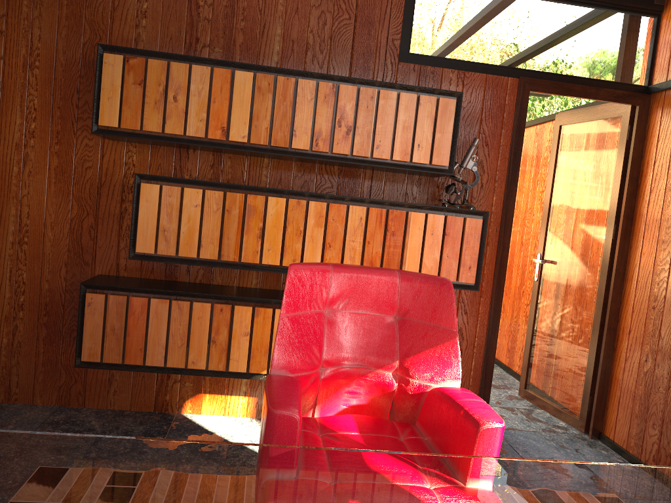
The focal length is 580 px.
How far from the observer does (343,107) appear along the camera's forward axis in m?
2.65

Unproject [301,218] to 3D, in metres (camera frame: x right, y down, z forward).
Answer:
(-0.16, -0.15, 2.67)

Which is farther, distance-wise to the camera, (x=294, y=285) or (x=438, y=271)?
(x=438, y=271)

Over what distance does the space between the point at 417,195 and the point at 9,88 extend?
2066 millimetres

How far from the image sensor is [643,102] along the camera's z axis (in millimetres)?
3133

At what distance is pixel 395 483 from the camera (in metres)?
1.12

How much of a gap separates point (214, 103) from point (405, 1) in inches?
45.3

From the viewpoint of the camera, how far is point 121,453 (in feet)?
3.69

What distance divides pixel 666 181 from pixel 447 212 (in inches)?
46.1

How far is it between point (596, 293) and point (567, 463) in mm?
2288

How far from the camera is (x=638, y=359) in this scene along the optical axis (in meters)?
3.03

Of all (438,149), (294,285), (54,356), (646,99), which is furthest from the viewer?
(646,99)

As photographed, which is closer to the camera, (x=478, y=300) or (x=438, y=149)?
(x=438, y=149)

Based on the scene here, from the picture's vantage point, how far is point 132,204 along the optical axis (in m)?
2.89

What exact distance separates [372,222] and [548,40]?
1.42 metres

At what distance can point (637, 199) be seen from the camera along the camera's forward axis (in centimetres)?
317

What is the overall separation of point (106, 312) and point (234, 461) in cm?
173

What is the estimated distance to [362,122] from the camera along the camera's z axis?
266 centimetres

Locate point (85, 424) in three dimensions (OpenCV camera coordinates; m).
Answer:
(-1.18, 0.82, 2.75)

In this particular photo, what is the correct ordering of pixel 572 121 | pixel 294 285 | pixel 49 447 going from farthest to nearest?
pixel 572 121
pixel 294 285
pixel 49 447

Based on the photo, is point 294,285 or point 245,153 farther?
point 245,153

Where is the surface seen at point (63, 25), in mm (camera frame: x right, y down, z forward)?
(-1302, -1083, 2779)

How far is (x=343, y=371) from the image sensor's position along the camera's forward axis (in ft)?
6.40
